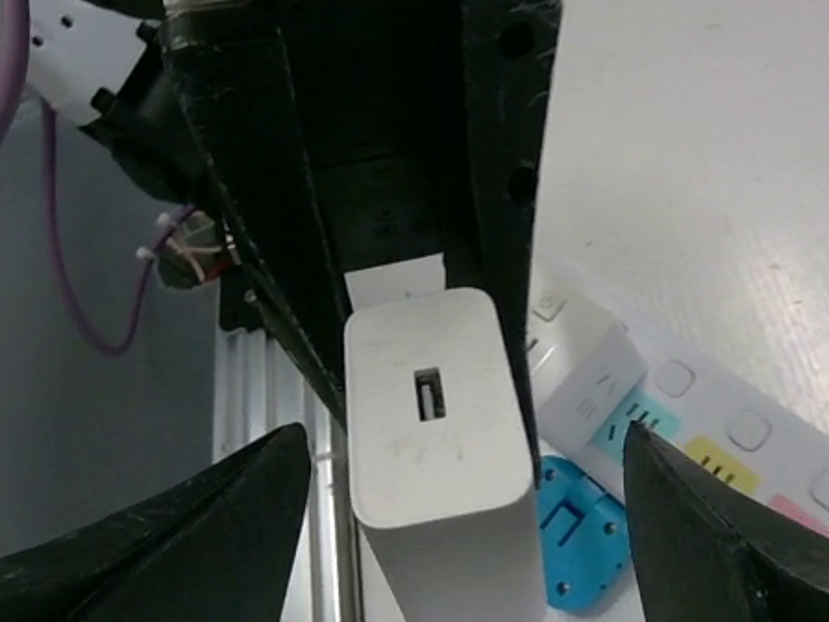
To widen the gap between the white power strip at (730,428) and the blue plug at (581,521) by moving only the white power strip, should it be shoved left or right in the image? Right.
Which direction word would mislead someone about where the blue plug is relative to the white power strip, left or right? Right.
